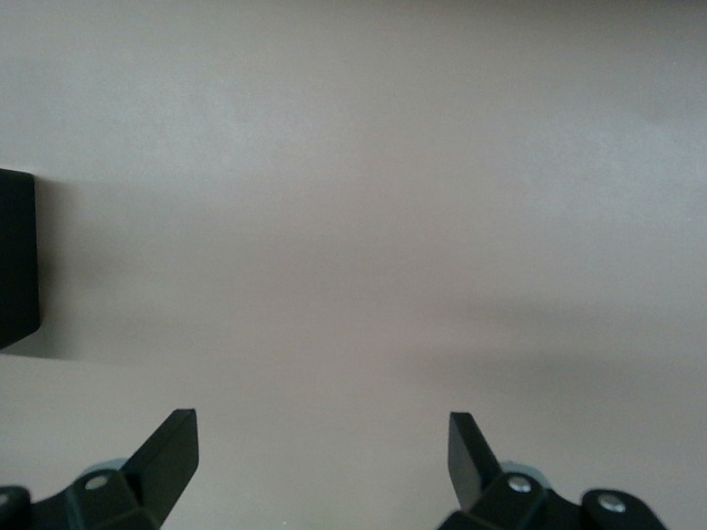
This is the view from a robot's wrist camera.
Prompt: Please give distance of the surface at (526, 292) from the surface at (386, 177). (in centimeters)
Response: 23.8 centimeters

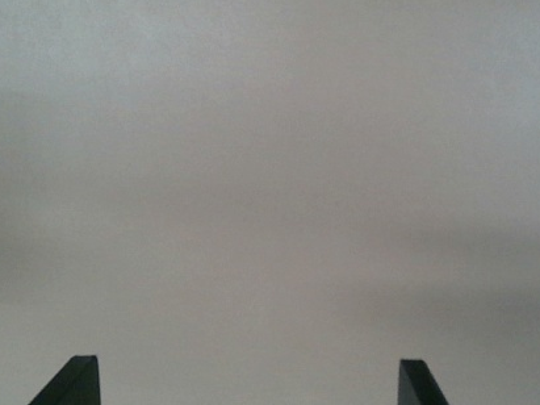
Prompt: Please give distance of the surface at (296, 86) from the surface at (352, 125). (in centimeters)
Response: 7.4 centimeters

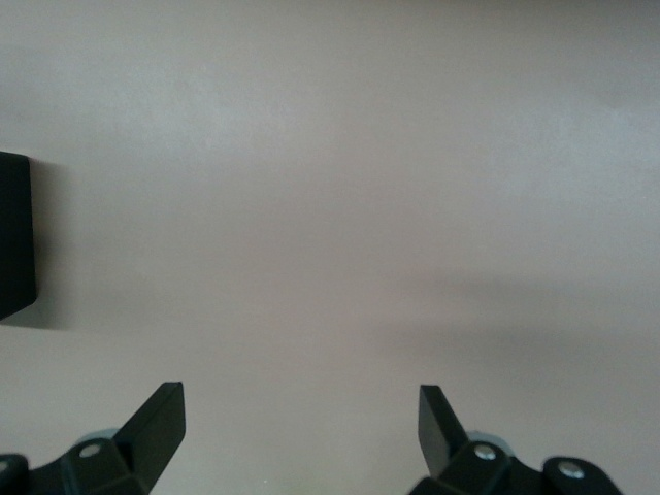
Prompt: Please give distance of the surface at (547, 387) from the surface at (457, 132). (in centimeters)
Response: 39.6 centimeters

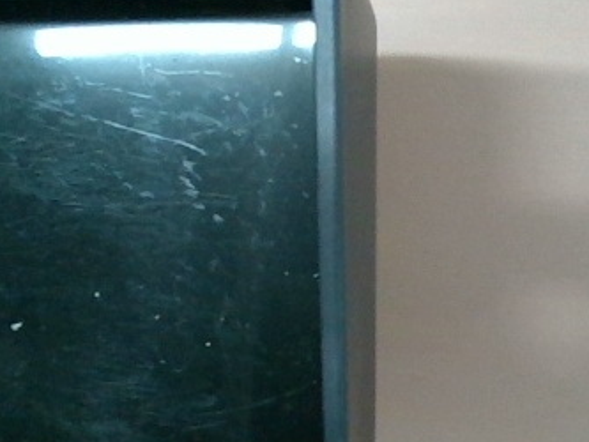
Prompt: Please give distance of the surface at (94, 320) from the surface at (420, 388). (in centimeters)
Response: 14.1 centimeters

